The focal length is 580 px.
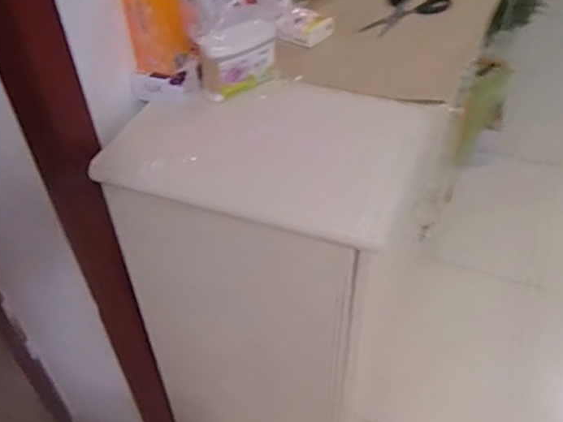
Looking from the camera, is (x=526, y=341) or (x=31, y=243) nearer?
(x=31, y=243)

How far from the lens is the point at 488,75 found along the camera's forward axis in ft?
6.652

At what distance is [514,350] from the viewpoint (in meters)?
1.680

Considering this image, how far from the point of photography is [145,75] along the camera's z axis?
2.334 feet

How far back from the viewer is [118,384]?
131.3cm

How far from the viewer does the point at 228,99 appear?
70.9 centimetres

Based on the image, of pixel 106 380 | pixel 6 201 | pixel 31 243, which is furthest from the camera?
pixel 106 380

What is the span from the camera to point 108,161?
0.649m

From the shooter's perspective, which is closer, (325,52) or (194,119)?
(194,119)

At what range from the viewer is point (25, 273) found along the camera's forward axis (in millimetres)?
1129

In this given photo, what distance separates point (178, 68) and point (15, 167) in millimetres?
384

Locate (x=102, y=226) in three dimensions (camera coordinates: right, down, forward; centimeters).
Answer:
(-22.9, 2.0, 72.8)

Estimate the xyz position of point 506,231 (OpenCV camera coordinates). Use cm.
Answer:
(72.4, 6.9, 196.0)

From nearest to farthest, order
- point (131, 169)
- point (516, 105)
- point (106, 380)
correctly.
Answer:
point (131, 169) → point (106, 380) → point (516, 105)

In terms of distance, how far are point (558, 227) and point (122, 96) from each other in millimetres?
1825

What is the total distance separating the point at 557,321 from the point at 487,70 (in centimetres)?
84.8

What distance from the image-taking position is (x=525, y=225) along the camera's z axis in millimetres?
2036

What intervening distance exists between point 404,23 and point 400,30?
0.068 ft

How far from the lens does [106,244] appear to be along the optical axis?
758 mm

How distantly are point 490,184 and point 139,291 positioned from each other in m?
1.631

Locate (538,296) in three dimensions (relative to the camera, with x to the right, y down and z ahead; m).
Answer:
(0.776, 0.263, 1.842)

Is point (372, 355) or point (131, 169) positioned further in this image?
point (372, 355)

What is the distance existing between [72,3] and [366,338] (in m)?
1.063
